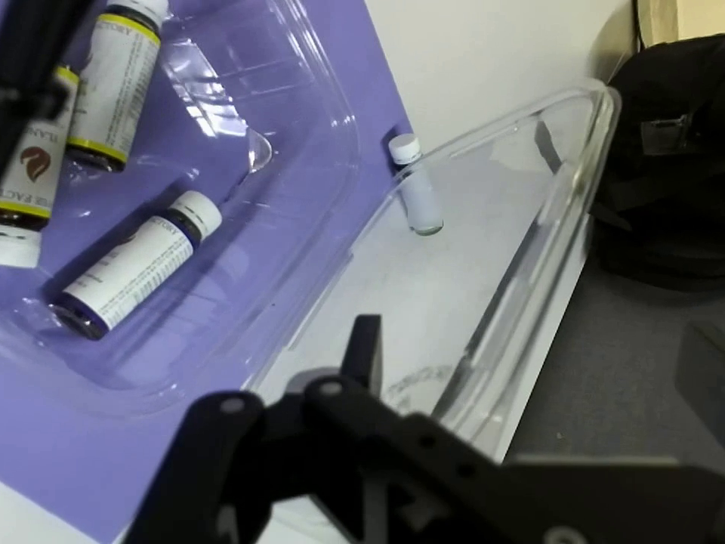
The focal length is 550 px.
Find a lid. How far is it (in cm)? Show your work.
Location: (8, 244)
Opposite edges: (3, 265), (9, 226)
Apparent size = √((9 − 3)² + (265 − 226)²) = 39 px
Real size ≈ 1.4 cm
Distance = focal length × real size ÷ apparent size = 550 × 1.4 ÷ 39 = 19.7 cm
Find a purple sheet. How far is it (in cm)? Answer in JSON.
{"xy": [75, 455], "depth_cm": 24.7}
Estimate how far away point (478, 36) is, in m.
0.511
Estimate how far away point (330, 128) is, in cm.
36.2
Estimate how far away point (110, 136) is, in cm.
22.5
